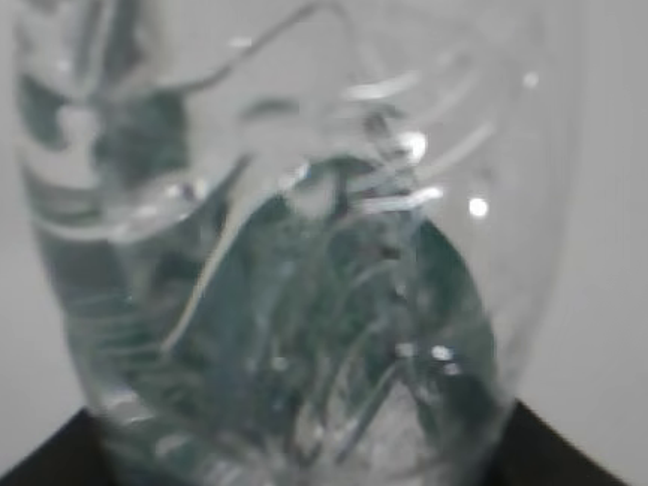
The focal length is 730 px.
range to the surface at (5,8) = 10.1in
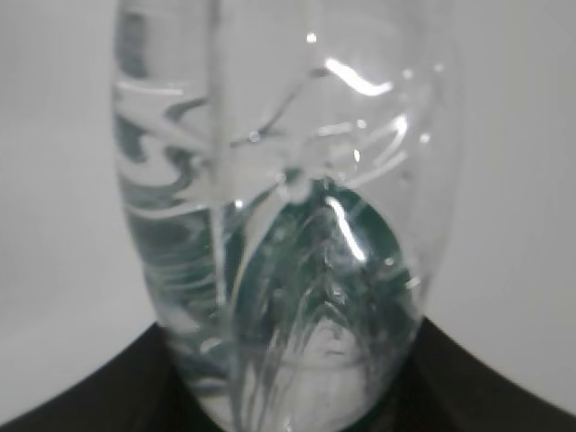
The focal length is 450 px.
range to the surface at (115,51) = 11.7in
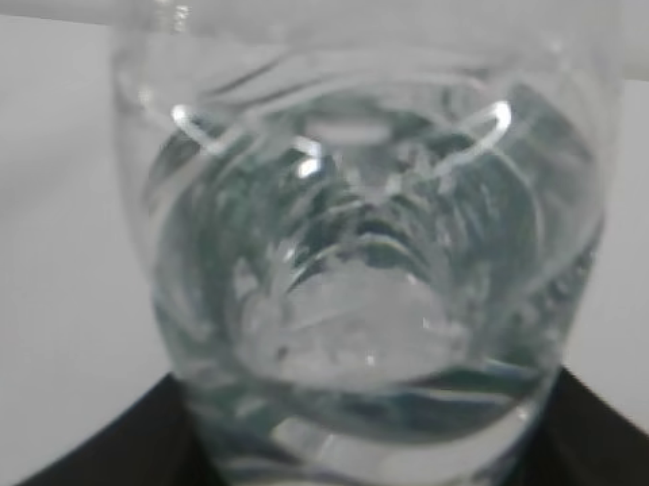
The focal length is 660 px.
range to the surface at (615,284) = 11.3in
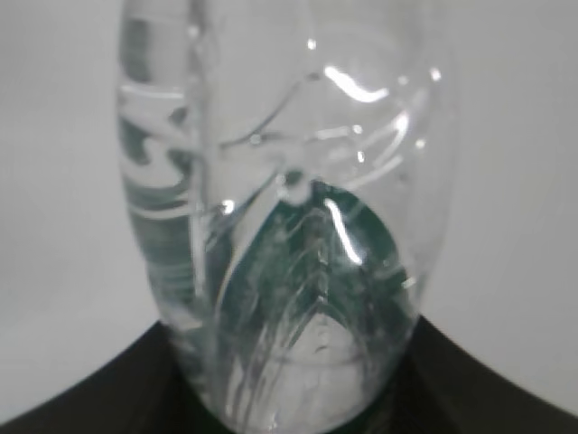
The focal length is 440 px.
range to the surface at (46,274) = 10.1in
